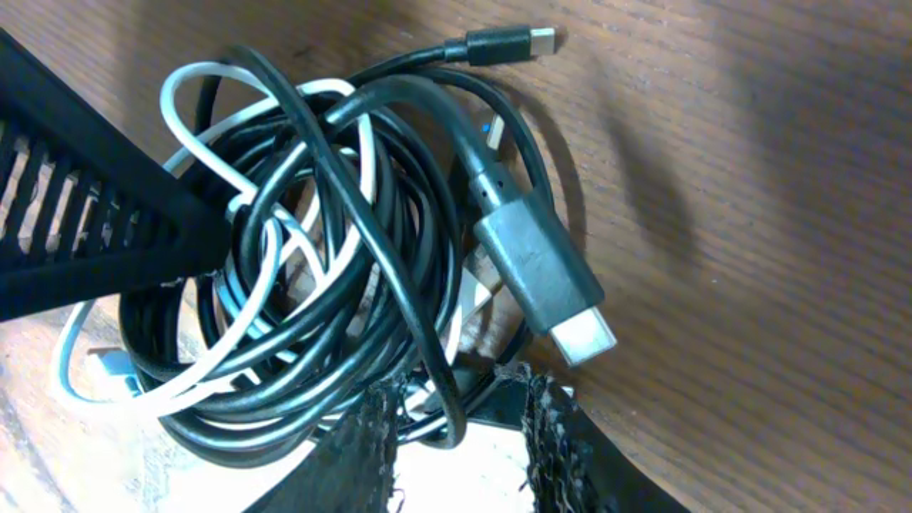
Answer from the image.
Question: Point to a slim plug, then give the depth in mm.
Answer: (513, 43), 132 mm

